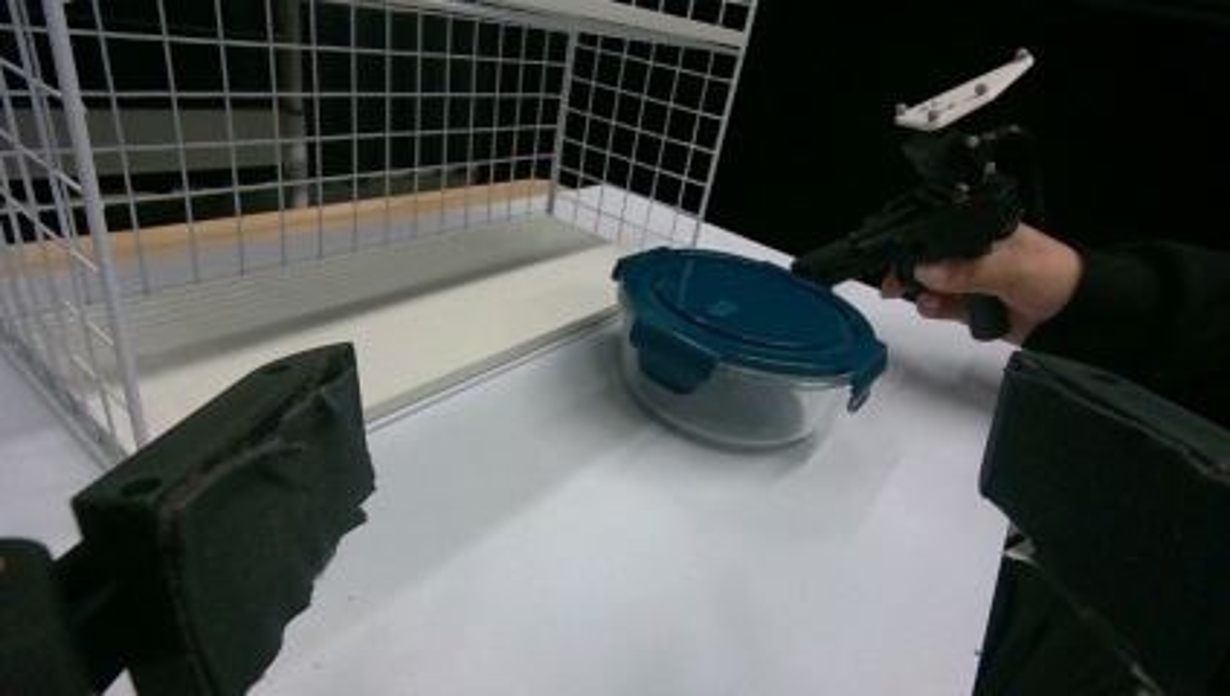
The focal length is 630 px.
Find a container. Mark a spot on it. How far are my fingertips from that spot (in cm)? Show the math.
Where the fingertips would meet: pixel (668, 390), depth ≈ 11.4 cm
Container: pixel (741, 349), depth ≈ 32.3 cm
Forward = object depth - fingertip depth = 32.3 - 11.4 = 20.9 cm
Right of the fingertips ≈ 5.5 cm
Down from the fingertips ≈ -0.7 cm
Total distance = √(forward² + right² + down²) = √(20.9² + 5.5² + (-0.7)²) = 21.6 cm
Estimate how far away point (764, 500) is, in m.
0.314
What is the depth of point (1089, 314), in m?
0.387
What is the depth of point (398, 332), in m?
0.360
